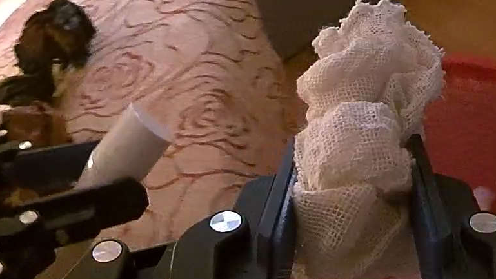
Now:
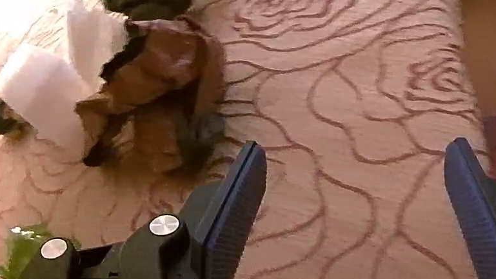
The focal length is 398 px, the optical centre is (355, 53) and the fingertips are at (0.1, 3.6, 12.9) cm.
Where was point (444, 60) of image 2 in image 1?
[205, 103]
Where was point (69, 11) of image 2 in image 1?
out of view
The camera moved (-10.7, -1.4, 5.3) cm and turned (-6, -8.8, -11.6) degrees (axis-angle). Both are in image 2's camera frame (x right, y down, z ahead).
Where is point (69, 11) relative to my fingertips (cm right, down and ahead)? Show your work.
In image 1: out of view, so can't triangulate
Depth ≈ 21.6 cm
Right of the camera ≈ -19.2 cm
Down from the camera ≈ -2.8 cm
Offset = (right, down, depth) - fingertips = (-19.2, -2.8, 21.6) - (0.1, 3.6, 12.9) = (-19.3, -6.4, 8.7) cm
Between the fingers? no
